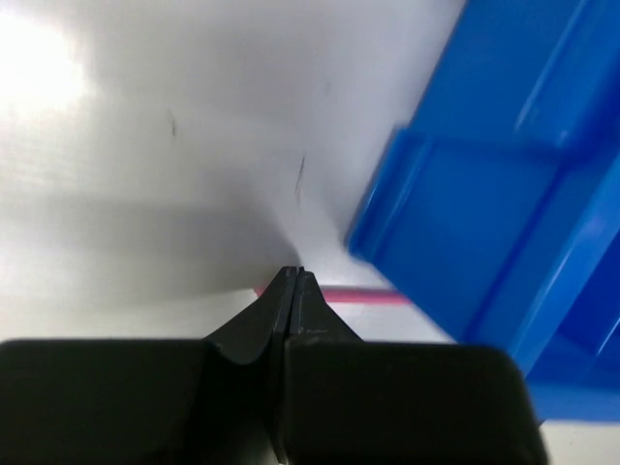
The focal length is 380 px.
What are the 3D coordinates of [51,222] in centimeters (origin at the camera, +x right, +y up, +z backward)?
(-7.7, 0.4, -11.3)

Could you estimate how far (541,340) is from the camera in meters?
0.09

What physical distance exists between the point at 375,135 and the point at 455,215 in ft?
0.15

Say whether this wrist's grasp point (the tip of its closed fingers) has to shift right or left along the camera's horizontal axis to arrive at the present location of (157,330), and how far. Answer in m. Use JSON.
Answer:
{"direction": "left", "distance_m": 0.050}

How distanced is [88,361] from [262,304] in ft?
0.24

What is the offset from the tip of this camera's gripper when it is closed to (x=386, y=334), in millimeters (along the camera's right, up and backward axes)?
(43, -31, -35)

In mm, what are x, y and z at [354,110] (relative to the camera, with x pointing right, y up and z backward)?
(16, 44, -135)

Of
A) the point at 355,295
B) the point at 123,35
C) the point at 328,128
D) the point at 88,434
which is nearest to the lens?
the point at 88,434

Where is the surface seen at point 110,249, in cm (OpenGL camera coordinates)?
(-6.4, -0.4, -12.2)

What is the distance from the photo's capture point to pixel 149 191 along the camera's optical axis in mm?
120

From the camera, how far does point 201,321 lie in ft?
0.47

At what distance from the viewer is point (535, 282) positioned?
0.09 m

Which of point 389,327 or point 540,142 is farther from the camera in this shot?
point 389,327

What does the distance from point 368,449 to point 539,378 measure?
0.10 metres

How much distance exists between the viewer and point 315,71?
125 mm

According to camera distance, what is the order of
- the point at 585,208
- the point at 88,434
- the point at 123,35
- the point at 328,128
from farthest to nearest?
the point at 328,128 → the point at 123,35 → the point at 585,208 → the point at 88,434

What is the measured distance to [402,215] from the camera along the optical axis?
0.444 feet

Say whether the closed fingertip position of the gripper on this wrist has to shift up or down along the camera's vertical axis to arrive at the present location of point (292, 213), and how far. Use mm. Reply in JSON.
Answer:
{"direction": "up", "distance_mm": 25}

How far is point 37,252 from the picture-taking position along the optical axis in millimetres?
114

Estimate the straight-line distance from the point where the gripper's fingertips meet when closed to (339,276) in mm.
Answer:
22

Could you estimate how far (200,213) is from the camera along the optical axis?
0.13 metres

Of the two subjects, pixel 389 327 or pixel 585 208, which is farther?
pixel 389 327

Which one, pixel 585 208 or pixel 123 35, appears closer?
pixel 585 208

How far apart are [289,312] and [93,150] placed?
7.4 centimetres

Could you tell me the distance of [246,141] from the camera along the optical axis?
0.411 ft

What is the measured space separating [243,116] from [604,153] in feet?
0.32

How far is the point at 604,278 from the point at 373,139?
0.347 feet
